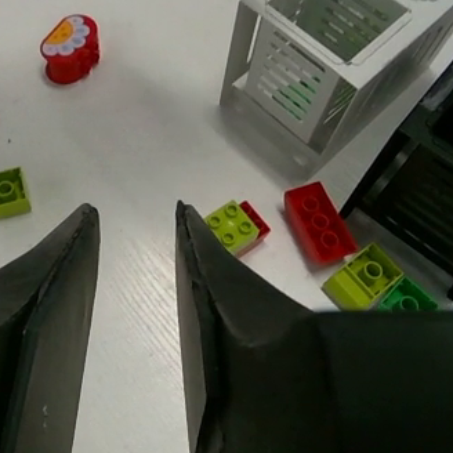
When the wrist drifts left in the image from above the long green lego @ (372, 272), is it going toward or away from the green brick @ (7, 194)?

toward

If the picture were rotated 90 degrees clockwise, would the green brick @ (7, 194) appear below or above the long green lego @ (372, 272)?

above

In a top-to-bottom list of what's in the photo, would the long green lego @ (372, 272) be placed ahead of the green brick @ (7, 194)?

no

